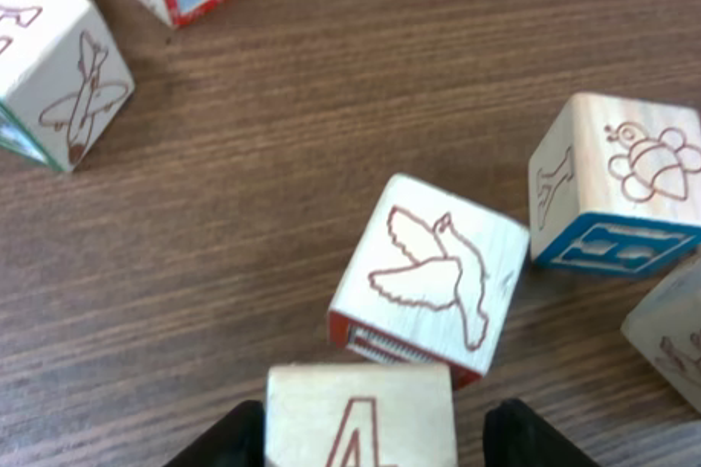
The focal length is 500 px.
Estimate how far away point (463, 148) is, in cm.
13.9
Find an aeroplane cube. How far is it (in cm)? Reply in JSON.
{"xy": [11, 58], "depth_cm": 9.9}
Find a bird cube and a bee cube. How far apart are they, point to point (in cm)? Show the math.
Bird cube: pixel (431, 283), depth: about 9.0 cm
Bee cube: pixel (629, 182), depth: about 10.2 cm
Difference in the image plane: about 4.7 cm
Depth difference = 10.2 - 9.0 = 1.2 cm
Total distance = sqrt(difference in the image plane^2 + depth difference^2) = sqrt(4.7^2 + 1.2^2) = 4.9 cm
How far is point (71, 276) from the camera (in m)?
0.114
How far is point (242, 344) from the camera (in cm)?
11.2
